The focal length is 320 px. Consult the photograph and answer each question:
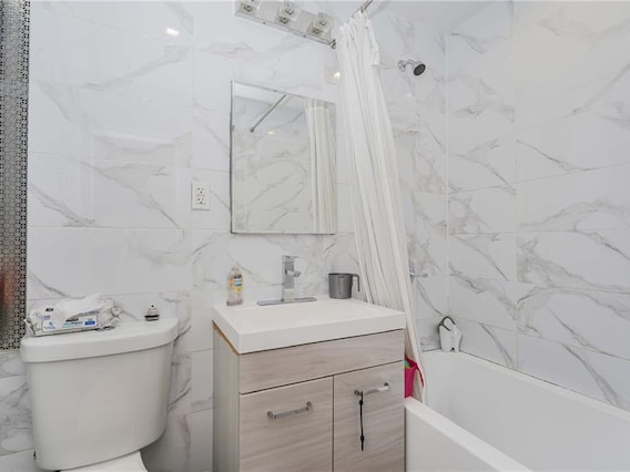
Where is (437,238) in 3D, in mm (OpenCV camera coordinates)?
(773, 17, 1995)

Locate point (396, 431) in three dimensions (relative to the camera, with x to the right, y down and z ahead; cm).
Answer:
(30, 73, 118)

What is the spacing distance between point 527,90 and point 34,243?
225cm

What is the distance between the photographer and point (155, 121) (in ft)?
4.45

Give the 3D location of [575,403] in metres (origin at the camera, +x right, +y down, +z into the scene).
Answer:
(1.10, 0.71, 1.31)

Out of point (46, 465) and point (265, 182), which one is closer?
point (46, 465)

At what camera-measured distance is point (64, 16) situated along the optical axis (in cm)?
124

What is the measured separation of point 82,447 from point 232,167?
3.70 feet

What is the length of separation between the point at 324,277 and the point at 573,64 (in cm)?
151

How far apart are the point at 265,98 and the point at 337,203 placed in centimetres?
62

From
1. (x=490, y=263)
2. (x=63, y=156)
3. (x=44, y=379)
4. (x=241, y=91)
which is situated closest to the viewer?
(x=44, y=379)

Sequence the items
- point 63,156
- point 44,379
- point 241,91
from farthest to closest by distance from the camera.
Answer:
point 241,91
point 63,156
point 44,379

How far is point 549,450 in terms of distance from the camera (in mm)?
1350

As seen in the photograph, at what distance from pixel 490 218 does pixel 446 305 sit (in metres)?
0.61

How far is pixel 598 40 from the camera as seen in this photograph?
1.32 m

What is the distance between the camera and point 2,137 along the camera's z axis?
3.80ft

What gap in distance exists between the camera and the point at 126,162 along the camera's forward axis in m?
1.31

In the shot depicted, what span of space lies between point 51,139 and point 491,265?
2089mm

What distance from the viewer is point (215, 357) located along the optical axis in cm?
138

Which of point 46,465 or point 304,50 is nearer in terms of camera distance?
point 46,465

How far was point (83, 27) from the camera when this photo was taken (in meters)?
1.26

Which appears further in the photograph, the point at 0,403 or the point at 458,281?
the point at 458,281

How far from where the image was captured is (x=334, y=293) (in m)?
1.61
